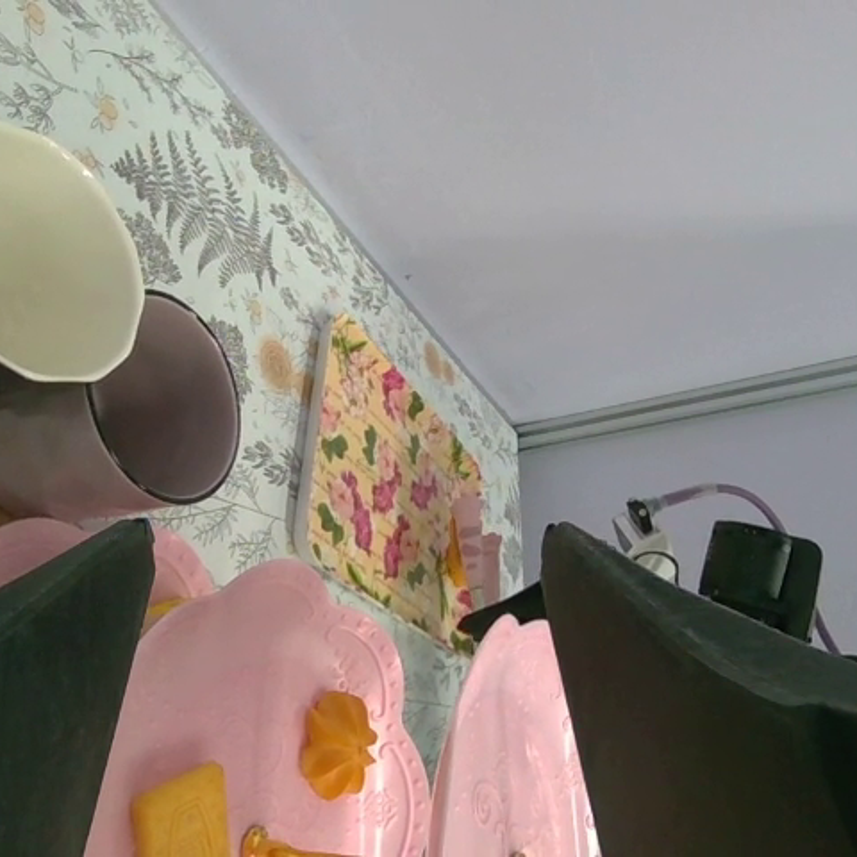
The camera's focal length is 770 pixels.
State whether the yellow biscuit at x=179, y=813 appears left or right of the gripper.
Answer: left
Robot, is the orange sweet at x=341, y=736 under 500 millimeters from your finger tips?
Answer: yes
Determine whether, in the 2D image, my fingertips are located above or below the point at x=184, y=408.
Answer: below
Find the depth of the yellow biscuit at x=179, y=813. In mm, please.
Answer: ~239 millimeters
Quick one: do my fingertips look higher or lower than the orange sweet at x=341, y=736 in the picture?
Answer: higher
